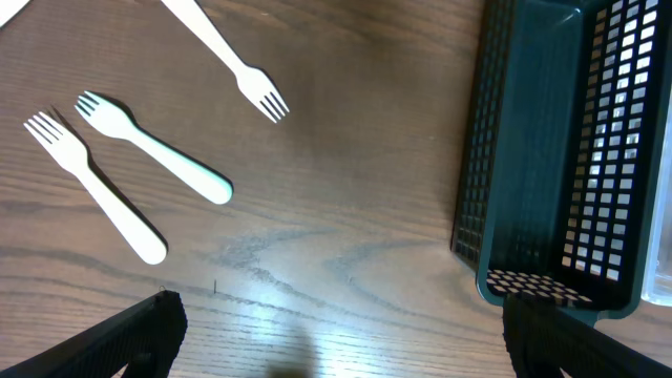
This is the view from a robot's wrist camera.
- the fork seen at (64, 146) left-right relation to gripper: left
- the black basket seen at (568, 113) lateral offset from jaws: 9.0 inches right
- TCP to the fork seen at (64, 146) along tool axis: 8.4 inches
